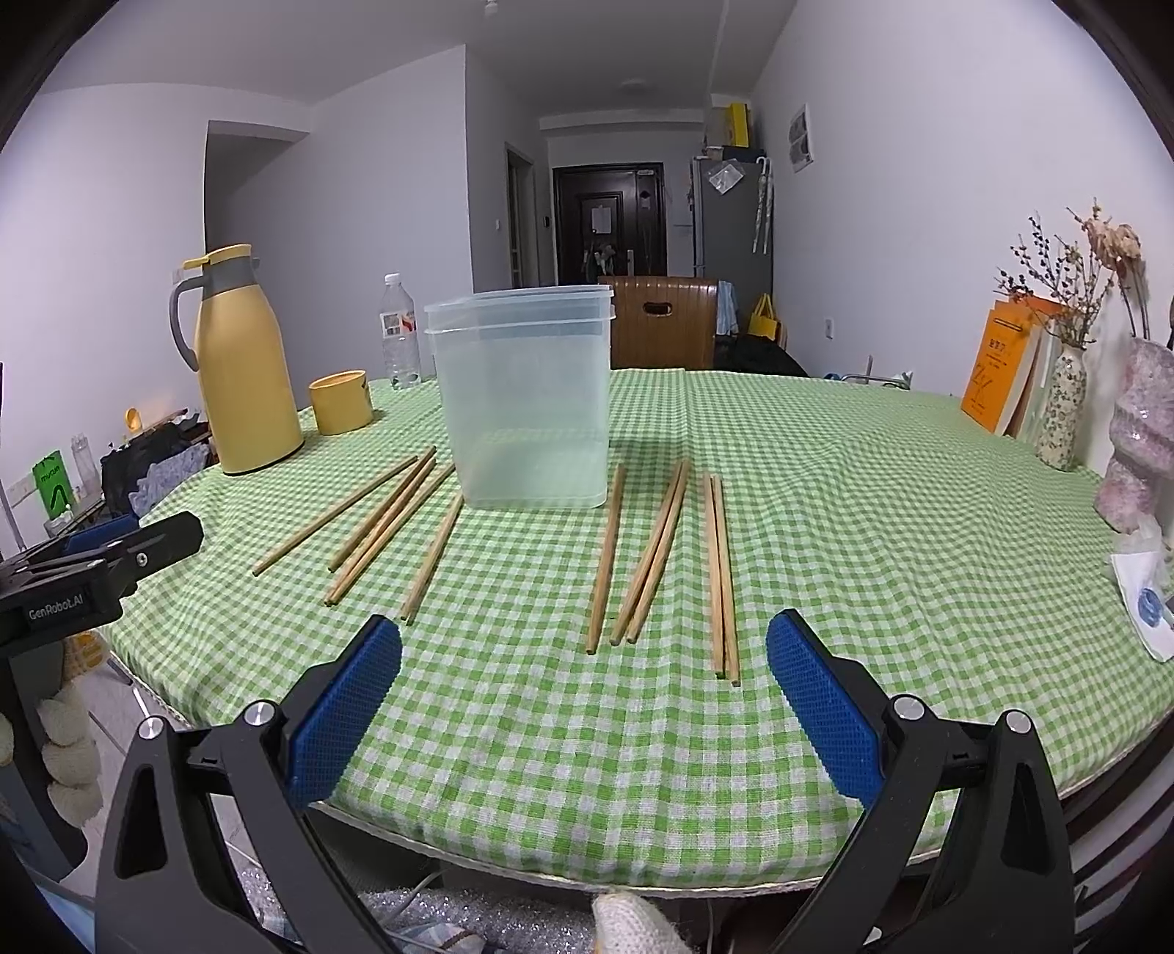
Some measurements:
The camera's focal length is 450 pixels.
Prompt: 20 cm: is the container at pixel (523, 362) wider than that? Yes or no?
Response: No.

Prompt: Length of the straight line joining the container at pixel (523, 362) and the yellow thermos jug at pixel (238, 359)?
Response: Roughly 42.0 cm.

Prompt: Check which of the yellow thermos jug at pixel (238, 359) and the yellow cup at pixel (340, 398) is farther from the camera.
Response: The yellow cup.

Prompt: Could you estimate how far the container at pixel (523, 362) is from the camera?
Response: Roughly 32.7 cm.

